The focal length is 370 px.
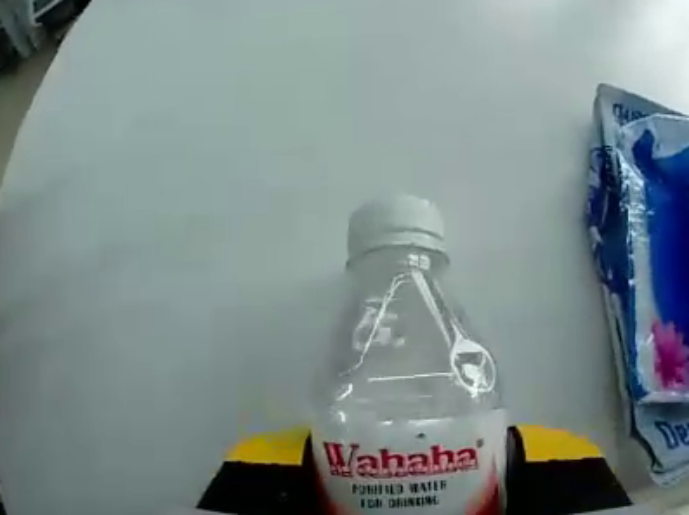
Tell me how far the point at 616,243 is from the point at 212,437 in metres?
0.19

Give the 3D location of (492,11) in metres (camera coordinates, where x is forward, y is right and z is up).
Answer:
(0.219, 0.103, 0.193)

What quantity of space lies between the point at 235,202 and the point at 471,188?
0.11m

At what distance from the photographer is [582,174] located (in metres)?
0.16

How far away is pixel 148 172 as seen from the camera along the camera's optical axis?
0.18m

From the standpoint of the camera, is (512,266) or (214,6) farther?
(214,6)

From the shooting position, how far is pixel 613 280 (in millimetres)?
123

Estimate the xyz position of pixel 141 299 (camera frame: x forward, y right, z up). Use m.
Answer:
(0.151, -0.095, -0.018)

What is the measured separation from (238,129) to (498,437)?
7.10 inches

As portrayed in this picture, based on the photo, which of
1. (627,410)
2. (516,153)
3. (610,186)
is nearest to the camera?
(627,410)

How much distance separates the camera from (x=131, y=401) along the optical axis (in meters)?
0.13

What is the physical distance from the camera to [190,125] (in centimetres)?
18.6

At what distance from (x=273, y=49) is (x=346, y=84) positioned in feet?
0.21

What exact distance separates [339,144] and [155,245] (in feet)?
0.33

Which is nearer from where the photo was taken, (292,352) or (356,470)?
(356,470)

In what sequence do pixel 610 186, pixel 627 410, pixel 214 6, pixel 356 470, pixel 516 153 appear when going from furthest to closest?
pixel 214 6 → pixel 516 153 → pixel 610 186 → pixel 627 410 → pixel 356 470

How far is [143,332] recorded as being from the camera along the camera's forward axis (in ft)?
0.47

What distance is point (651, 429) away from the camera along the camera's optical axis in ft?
0.31

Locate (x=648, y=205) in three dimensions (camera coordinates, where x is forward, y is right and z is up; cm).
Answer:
(12.2, 13.5, 2.6)

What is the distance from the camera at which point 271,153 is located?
0.17 meters

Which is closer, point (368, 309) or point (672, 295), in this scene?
point (368, 309)

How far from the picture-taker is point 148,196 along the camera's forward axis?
0.559 ft

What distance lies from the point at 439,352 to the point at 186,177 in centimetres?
15.3
